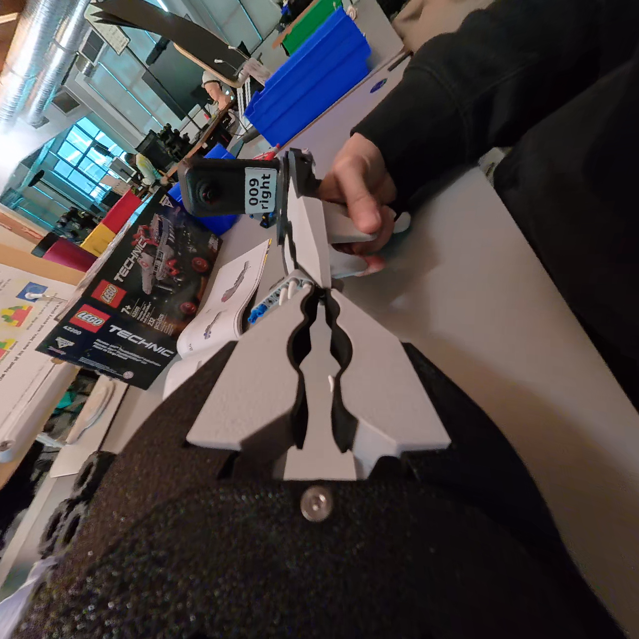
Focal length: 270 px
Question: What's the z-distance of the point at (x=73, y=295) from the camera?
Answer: 36.9 centimetres

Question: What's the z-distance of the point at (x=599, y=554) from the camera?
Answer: 10.4 centimetres

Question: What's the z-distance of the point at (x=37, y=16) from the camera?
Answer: 377.6 centimetres

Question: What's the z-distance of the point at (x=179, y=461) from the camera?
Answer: 6.0 centimetres

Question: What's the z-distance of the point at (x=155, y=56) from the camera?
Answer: 416.6 centimetres

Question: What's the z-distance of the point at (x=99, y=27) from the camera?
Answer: 257.7 centimetres

